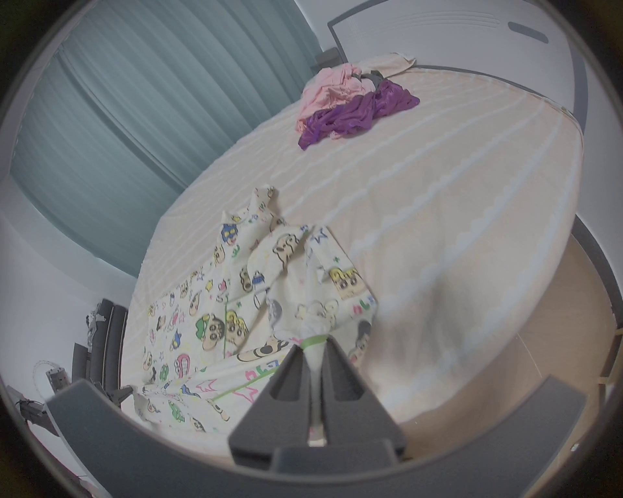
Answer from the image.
1. What's the range from the camera to the spot at pixel (x=388, y=373)? A rough figure will do. Spell it out.
one hundred twenty-one millimetres
2. Need the farther of the spot at pixel (x=204, y=199) and the spot at pixel (x=402, y=326) from the camera.
the spot at pixel (x=204, y=199)
3. Which is at less depth: the spot at pixel (x=447, y=260) or the spot at pixel (x=350, y=164)?
the spot at pixel (x=447, y=260)
4. Find out if the spot at pixel (x=415, y=298) is farther than 200 millimetres from the camera
(yes/no)
no
5. Estimate the distance from the camera to the spot at pixel (x=422, y=290). A rough figure will do. Spell it out.
one hundred forty-three millimetres
6. How much distance lies between the spot at pixel (x=388, y=373) and the spot at pixel (x=402, y=326), point to point? A rough figure will do. Spell it out.
forty-five millimetres
